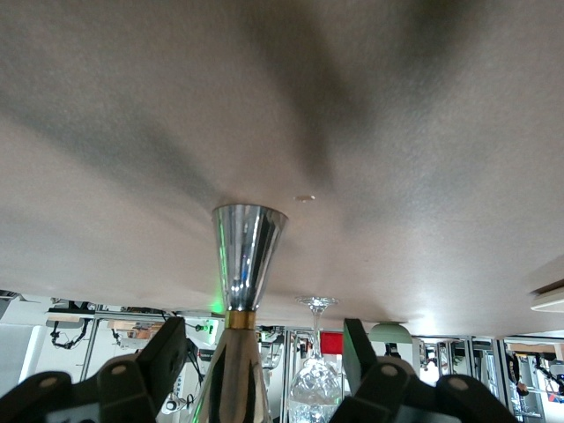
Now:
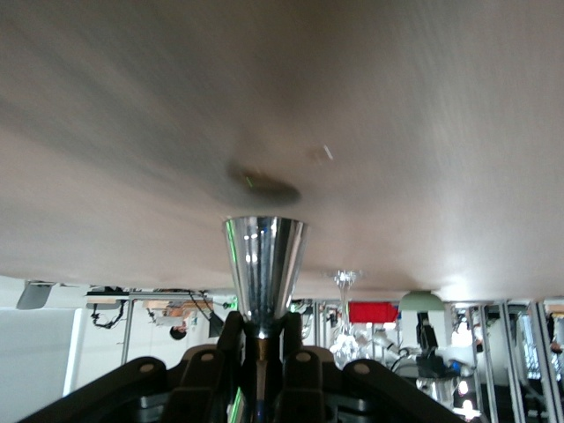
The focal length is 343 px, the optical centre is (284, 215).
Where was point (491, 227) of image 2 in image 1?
[451, 262]
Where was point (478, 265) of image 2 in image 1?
[444, 298]
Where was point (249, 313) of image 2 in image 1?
moved
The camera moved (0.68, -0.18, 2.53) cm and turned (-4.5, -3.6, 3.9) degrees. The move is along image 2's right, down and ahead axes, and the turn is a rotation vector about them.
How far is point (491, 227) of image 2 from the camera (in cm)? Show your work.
Match in image 1: (451, 262)
Lens distortion: small
Corrected for the turn = (451, 262) rotated by (4.5, 3.6, -3.9) degrees = (479, 223)
Disparity in x = 479 - 491 = -12 px
Pixels from centre = 479 - 284 = 195 px
Depth = (focal length * move right - pixels from centre * move ahead) / disparity = (343 * 0.68 - 195 * 2.53) / (-12) = (233.24 - 493.35) / (-12) = -260.11 / (-12) = 21.7 cm
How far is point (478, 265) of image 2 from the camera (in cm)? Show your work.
Match in image 1: (444, 298)
Lens distortion: small
Corrected for the turn = (444, 298) rotated by (4.5, 3.6, -3.9) degrees = (473, 260)
Disparity in x = 473 - 478 = -5 px, too small to triangulate
Depth: about 39.1 cm
